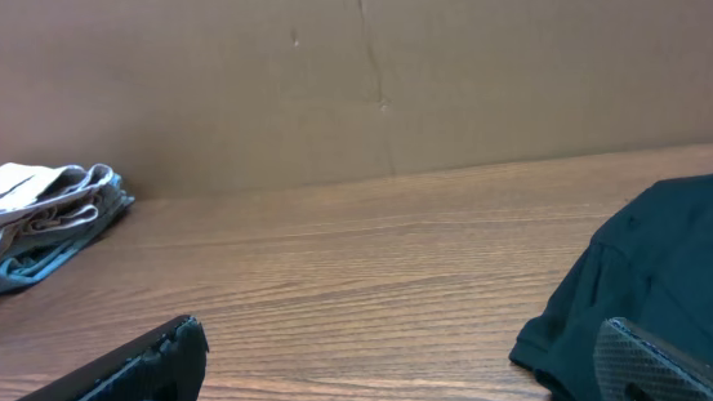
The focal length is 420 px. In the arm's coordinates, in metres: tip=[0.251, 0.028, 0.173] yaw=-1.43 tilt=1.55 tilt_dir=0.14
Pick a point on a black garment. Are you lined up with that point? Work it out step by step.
Black garment: at (694, 266)
Going straight down, the gripper lands: below the image
Gap right in the image ~ 0.203 m
Gap up in the image ~ 0.193 m
Image right, in the arm's axes = (cos(yaw), sin(yaw)) = (cos(-1.43), sin(-1.43)) = (0.140, -0.990)
Image up, in the arm's axes = (-sin(yaw), cos(yaw)) = (0.990, 0.140)
Move = gap right * image right + gap up * image up = 0.203 * (0.140, -0.990) + 0.193 * (0.990, 0.140) = (0.219, -0.174) m
Target = tip + move = (0.251, 0.028) + (0.219, -0.174) = (0.470, -0.146) m
Distance to move = sqrt(0.219**2 + (-0.174)**2) = 0.280 m
Lined up (within 0.02 m)? 0.280 >= 0.02, so no
